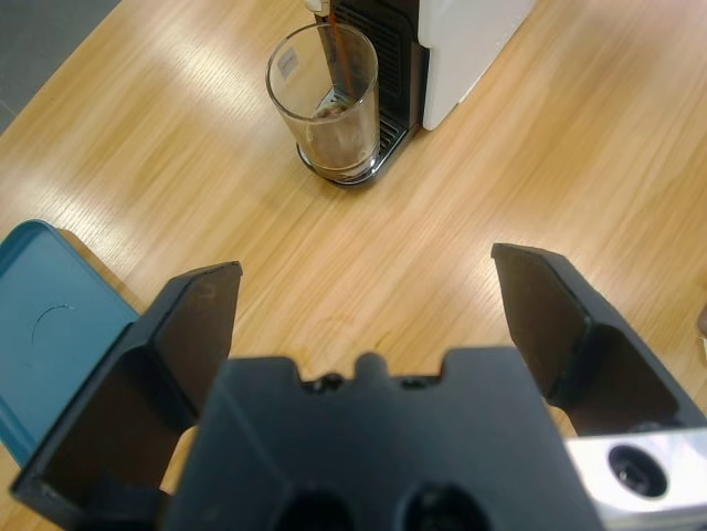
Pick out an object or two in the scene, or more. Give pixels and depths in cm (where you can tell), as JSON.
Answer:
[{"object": "glass", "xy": [325, 106]}, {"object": "teal tray", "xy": [51, 320], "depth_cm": 31.7}]

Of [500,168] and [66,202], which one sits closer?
[500,168]

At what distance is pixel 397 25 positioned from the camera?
19.9 centimetres

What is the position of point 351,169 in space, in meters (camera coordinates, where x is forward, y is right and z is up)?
(0.271, -0.007, 0.097)

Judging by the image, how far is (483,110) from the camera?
12.25 inches

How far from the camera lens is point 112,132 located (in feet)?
1.148

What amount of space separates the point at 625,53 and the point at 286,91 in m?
0.328

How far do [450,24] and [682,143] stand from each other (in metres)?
0.249

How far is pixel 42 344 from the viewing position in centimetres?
31.3

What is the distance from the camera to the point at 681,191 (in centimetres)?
27.9

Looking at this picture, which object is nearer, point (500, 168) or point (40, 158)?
point (500, 168)

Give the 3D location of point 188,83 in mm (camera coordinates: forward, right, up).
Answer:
(350, -185, 218)

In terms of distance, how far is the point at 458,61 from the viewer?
0.250 metres

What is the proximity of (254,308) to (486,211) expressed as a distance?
0.227 metres

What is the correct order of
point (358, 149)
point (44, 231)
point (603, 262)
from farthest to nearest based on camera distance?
point (44, 231) > point (603, 262) > point (358, 149)

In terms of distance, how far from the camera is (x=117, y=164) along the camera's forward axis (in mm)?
342

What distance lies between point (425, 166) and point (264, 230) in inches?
6.44

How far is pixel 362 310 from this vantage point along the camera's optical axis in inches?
11.39
